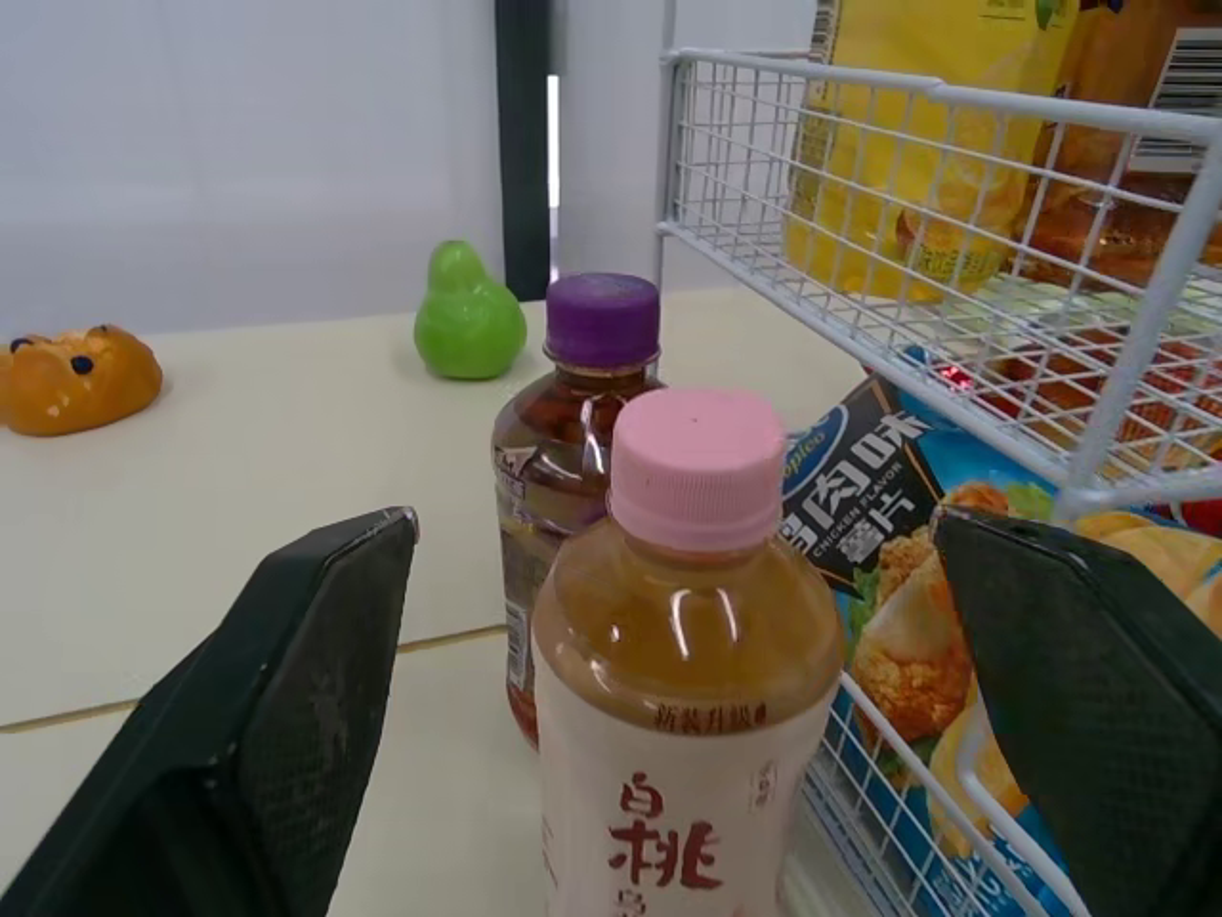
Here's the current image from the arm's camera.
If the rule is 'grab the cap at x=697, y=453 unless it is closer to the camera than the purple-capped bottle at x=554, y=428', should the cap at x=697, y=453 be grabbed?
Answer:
No.
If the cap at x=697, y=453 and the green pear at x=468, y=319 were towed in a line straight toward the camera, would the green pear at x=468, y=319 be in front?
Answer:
No.
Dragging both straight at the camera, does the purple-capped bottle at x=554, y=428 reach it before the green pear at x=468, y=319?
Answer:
Yes.
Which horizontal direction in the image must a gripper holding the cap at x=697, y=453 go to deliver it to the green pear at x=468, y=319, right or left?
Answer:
Left.
